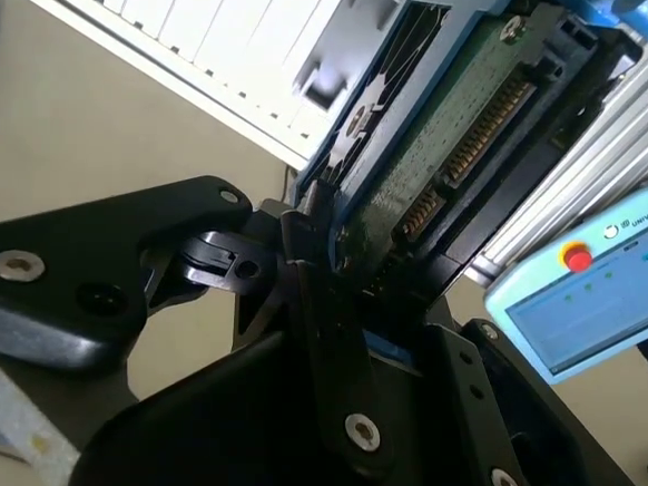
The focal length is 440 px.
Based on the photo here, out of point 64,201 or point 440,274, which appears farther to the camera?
point 64,201

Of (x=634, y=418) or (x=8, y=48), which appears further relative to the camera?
(x=634, y=418)

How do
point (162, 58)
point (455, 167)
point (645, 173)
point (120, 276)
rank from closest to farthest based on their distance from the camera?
point (120, 276)
point (455, 167)
point (162, 58)
point (645, 173)

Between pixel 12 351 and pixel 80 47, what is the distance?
4.740 ft

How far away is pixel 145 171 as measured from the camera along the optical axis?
1.42 metres

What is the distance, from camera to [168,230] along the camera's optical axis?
91mm

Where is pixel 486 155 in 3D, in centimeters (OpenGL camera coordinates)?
(3.6, 1.9, -9.6)

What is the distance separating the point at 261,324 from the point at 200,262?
21 mm

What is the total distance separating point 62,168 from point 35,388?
63.41 inches

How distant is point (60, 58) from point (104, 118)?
0.19 metres

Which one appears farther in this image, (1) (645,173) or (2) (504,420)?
(1) (645,173)

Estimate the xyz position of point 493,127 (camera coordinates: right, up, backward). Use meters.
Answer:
(0.037, 0.025, -0.094)

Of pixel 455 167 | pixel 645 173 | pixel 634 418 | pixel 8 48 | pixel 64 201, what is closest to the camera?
pixel 455 167

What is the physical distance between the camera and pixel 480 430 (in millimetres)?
78

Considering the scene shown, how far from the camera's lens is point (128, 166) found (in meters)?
1.42

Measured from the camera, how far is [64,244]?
75 mm

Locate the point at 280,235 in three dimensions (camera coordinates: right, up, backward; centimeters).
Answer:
(-1.1, 0.2, -11.5)

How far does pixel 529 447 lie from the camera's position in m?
0.10

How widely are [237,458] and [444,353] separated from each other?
0.05 metres

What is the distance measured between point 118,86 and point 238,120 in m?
0.99

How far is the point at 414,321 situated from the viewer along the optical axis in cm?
11.2

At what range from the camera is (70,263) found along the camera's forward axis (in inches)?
2.85

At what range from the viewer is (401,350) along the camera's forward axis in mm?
108
